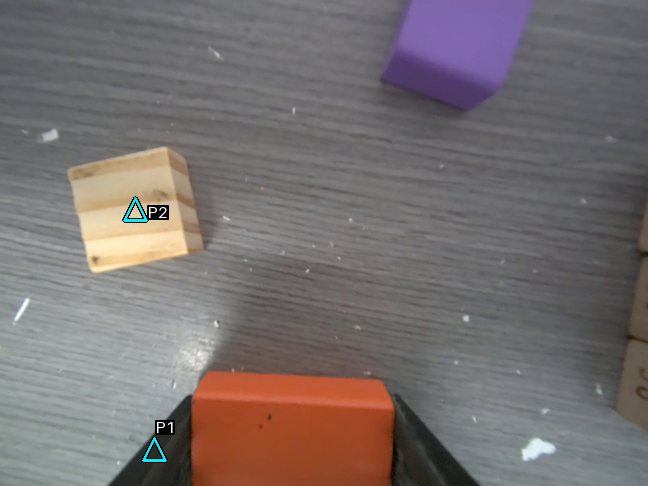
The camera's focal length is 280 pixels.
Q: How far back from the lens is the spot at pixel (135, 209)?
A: Seen from the camera, the spot at pixel (135, 209) lies at a depth of 7.5 cm.
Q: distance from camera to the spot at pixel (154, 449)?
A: The depth of the spot at pixel (154, 449) is 6.6 cm.
